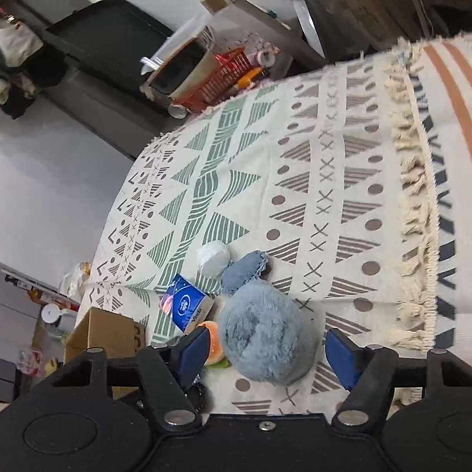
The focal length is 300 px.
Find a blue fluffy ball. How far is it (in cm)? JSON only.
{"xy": [266, 338], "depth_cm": 22.9}
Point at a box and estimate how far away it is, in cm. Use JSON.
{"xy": [116, 333], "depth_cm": 38.1}
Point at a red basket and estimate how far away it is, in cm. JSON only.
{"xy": [222, 79], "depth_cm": 57.5}
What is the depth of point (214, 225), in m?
0.394
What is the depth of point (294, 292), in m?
0.298
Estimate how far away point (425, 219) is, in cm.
23.8
